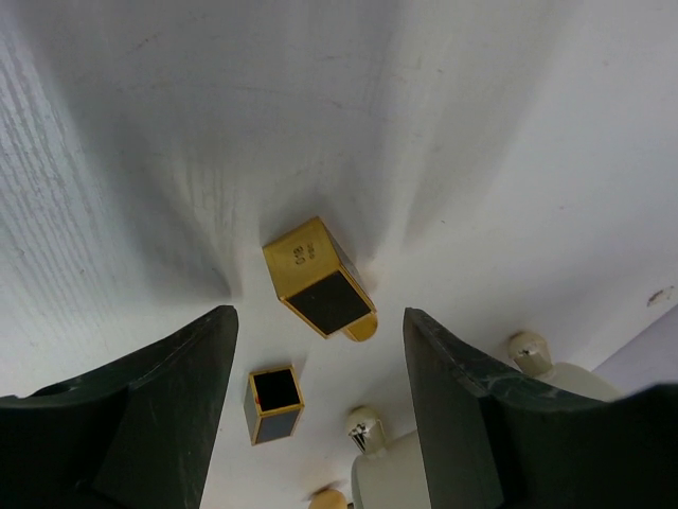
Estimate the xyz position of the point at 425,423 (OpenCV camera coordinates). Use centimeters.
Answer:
(2.5, 4.3, 10.8)

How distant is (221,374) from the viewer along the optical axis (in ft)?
0.434

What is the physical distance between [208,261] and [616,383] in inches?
18.95

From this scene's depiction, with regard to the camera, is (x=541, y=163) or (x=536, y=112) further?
(x=541, y=163)

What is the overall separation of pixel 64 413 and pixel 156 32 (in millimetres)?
70

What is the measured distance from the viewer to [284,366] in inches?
8.21

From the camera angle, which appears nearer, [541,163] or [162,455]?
[162,455]

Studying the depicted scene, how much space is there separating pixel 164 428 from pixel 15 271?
6.5 cm

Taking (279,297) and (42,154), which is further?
(279,297)

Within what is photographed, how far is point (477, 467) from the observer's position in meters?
0.069

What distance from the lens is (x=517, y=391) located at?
6.7cm

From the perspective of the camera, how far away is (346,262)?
0.140m

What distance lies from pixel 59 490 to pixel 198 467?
55 mm

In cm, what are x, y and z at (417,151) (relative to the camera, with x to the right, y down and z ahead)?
(2.7, -3.3, 12.9)

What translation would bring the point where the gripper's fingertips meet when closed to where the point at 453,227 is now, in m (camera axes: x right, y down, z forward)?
(0.055, -0.029, 0.017)

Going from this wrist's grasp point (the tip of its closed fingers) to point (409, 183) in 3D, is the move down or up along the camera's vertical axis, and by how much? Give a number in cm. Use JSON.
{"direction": "up", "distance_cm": 4.1}

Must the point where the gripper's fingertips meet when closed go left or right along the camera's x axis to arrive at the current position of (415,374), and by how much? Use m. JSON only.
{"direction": "right", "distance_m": 0.030}

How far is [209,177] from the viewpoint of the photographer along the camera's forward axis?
11.1 cm

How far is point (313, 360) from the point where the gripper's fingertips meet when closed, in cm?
7.3

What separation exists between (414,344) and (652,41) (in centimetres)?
11.8

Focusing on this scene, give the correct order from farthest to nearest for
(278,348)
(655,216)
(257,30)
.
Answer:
(655,216) > (278,348) > (257,30)

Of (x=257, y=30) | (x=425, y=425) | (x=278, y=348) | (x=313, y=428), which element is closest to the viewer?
(x=257, y=30)

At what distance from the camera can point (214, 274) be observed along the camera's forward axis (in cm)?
14.0

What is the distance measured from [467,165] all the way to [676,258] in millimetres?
241

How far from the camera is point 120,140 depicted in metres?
0.095

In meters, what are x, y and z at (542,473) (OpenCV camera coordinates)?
(0.028, 0.028, 0.054)

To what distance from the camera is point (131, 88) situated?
0.287 ft
